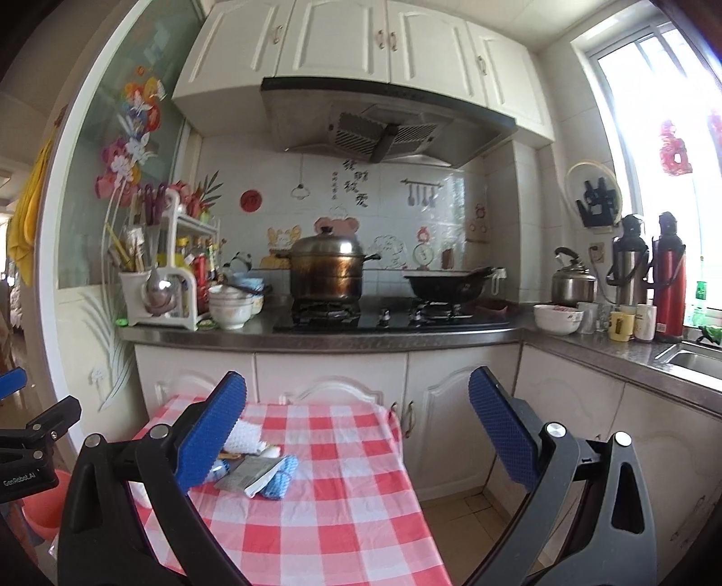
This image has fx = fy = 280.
The distance separating the grey packet near x=252, y=473 and the table near x=376, y=503 is roughly 20 cm.
The distance separating the blue cloth near x=282, y=480 and pixel x=537, y=240 is roughly 129 cm.
The distance separating pixel x=160, y=355 and pixel x=136, y=221 is roughly 39 cm.
The distance separating pixel x=124, y=261 and pixel x=364, y=433 is roughly 72 cm.
